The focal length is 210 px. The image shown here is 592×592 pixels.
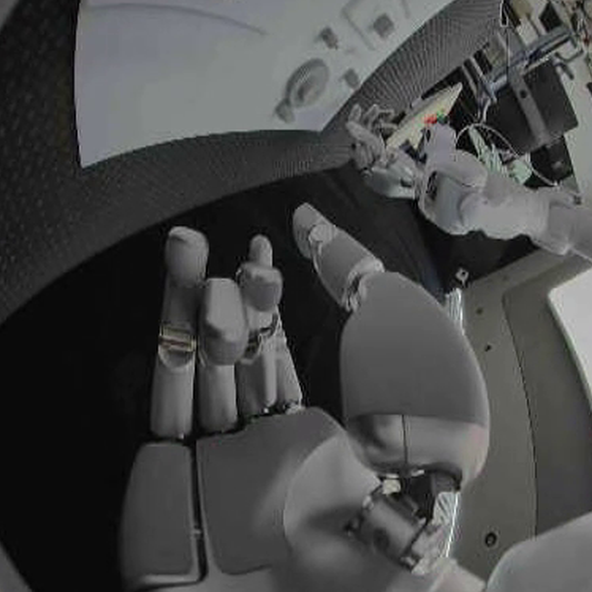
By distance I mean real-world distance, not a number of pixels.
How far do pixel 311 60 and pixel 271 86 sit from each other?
0.174ft

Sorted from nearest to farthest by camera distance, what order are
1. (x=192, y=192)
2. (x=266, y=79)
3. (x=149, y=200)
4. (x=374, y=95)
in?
(x=266, y=79), (x=149, y=200), (x=192, y=192), (x=374, y=95)

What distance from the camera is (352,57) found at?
0.212m

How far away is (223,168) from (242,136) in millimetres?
54

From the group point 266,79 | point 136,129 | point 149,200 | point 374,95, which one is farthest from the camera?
point 374,95

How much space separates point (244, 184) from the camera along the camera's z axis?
37.4 cm

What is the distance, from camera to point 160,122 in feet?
0.460

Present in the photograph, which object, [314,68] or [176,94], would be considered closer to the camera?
[176,94]

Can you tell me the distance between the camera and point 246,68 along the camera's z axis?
0.150 metres

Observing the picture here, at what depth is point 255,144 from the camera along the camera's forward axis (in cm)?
28.5

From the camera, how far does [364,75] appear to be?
0.264 meters

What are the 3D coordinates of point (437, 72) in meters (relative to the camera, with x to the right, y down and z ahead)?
(0.388, -0.494, 0.374)

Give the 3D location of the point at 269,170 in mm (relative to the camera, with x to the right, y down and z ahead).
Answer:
(-55, -206, 403)

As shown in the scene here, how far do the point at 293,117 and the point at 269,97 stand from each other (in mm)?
45

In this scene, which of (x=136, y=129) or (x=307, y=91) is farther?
(x=307, y=91)

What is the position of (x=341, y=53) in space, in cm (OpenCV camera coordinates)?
(5.4, -24.4, 19.4)

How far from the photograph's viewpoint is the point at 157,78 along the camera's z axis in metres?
0.103

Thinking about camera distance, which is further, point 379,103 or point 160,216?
point 379,103

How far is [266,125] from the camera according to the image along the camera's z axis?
10.22 inches

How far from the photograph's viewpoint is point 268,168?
390 mm

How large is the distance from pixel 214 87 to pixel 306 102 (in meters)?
0.138

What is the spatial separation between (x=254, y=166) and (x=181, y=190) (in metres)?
0.141

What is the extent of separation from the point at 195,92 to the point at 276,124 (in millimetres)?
154
